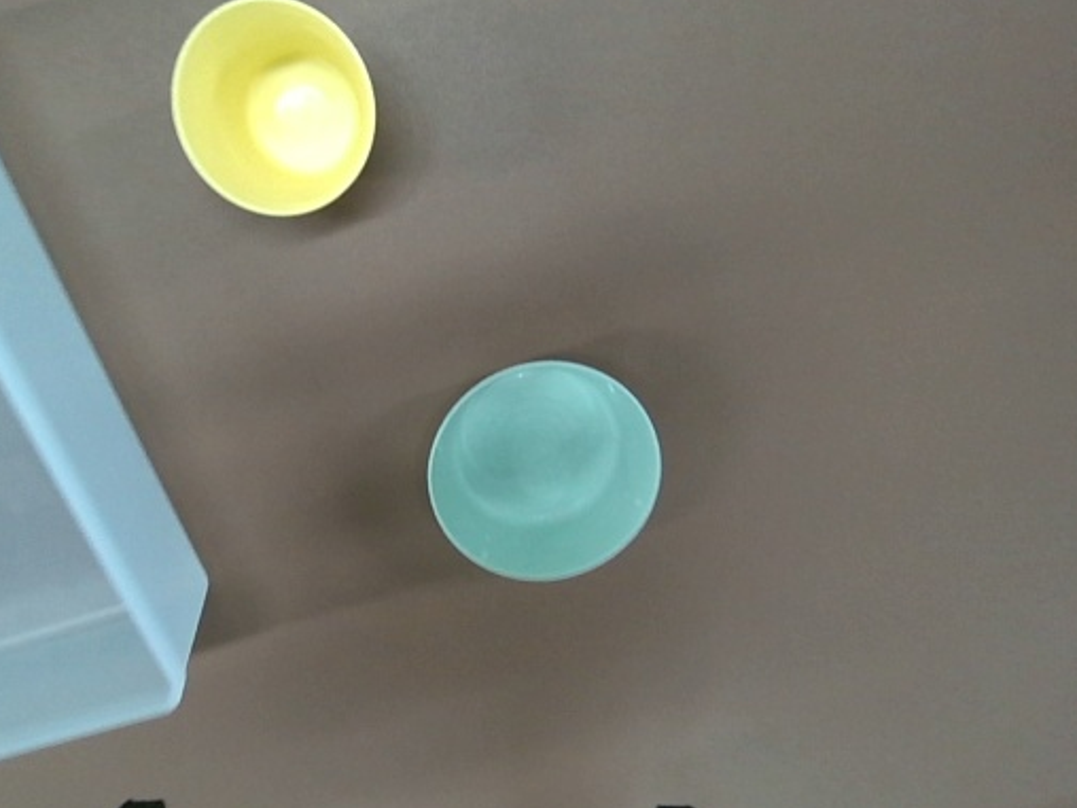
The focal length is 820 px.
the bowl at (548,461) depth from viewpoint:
46.5 cm
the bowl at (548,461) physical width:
12.4 cm
